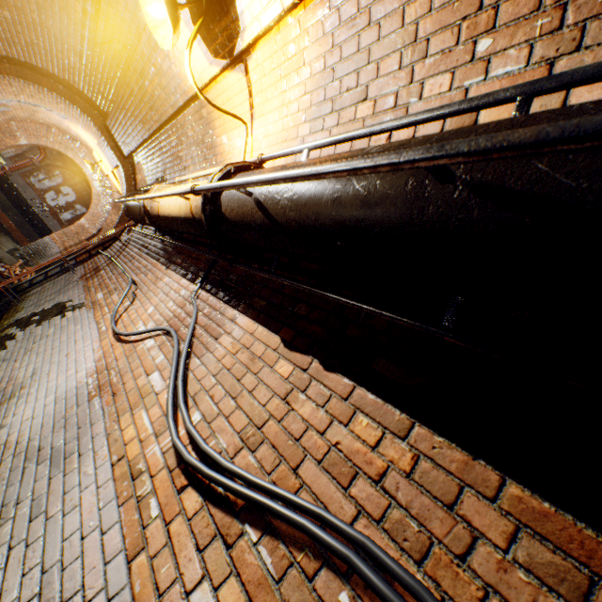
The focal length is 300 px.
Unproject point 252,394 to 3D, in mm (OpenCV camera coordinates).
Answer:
(-278, 538, 1729)

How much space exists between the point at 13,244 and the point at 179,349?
16554 mm

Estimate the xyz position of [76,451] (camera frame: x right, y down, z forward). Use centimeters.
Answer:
(-148, 99, 198)

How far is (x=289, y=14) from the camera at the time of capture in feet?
6.98

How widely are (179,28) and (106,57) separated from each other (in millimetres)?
3905

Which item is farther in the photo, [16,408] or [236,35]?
[16,408]

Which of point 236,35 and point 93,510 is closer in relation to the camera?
point 93,510

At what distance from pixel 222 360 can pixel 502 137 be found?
1.95m

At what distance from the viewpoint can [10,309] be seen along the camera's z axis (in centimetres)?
650

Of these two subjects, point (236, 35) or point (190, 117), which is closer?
point (236, 35)

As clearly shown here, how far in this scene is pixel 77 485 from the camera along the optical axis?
1738 mm

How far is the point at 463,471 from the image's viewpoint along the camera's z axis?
0.99 metres

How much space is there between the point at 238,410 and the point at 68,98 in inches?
373

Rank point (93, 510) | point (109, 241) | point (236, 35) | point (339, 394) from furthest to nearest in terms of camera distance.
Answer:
point (109, 241) → point (236, 35) → point (93, 510) → point (339, 394)

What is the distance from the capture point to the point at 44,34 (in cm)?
517

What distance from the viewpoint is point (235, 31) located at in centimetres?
247

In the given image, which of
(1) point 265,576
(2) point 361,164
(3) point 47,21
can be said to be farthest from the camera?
(3) point 47,21

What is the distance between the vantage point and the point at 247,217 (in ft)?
5.04

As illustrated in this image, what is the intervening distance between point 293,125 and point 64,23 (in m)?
5.11

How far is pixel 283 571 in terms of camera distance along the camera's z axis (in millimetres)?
1043

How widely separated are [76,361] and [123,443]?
1.77m

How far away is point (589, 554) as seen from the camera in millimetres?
750

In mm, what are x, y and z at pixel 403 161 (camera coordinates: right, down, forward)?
(225, -305, 656)
